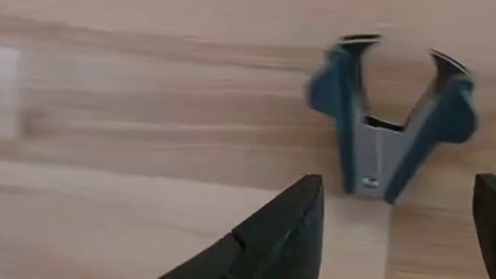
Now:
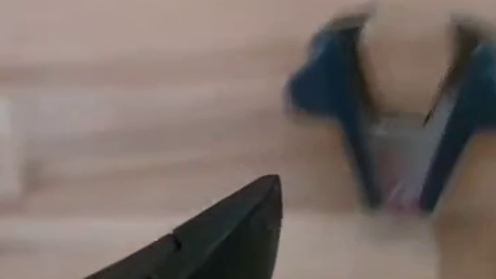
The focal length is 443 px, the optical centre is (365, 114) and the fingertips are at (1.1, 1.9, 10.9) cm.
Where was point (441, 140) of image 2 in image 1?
[412, 145]
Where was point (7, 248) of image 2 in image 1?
out of view
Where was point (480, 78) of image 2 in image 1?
[451, 98]
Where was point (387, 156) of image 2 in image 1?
[367, 152]
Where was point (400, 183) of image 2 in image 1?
[373, 175]
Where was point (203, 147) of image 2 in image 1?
[206, 121]
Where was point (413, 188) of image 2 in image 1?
[382, 180]
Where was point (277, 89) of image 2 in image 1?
[284, 84]
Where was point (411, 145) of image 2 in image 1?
[387, 145]
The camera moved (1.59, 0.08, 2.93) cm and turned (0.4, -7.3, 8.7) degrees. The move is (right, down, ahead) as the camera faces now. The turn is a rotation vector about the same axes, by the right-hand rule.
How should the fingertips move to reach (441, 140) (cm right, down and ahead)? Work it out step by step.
Match in image 1: (412, 145)
Lens distortion: small
Without the rotation = (412, 145) rotated by (-0.4, 7.3, -8.7) degrees = (475, 137)
Disparity in x = 475 - 441 = 34 px
Pixels from centre = 475 - 365 = 110 px
Depth = (focal length · move right - pixels from centre · move ahead) / disparity = (443 · 1.59 - 110 · 2.93) / 34 = (704.37 - 322.3) / 34 = 382.07 / 34 = 11.2 cm
Right of the camera = (x - centre x) · depth / focal length = (441 - 365) · 11.2 / 443 = 1.9 cm
Down from the camera = (y - centre y) · depth / focal length = (140 - 114) · 11.2 / 443 = 0.7 cm
Offset = (right, down, depth) - fingertips = (1.9, 0.7, 11.2) - (1.1, 1.9, 10.9) = (0.8, -1.2, 0.3) cm
If I closed now, would that point be between the fingertips? maybe
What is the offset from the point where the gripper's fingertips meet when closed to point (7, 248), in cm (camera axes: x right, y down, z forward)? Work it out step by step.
Match in image 1: out of view, so can't triangulate
Depth ≈ 17.5 cm
Right of the camera ≈ -14.4 cm
Down from the camera ≈ 5.4 cm
Offset = (right, down, depth) - fingertips = (-14.4, 5.4, 17.5) - (1.1, 1.9, 10.9) = (-15.5, 3.5, 6.6) cm
If I closed now, would that point be between the fingertips? no
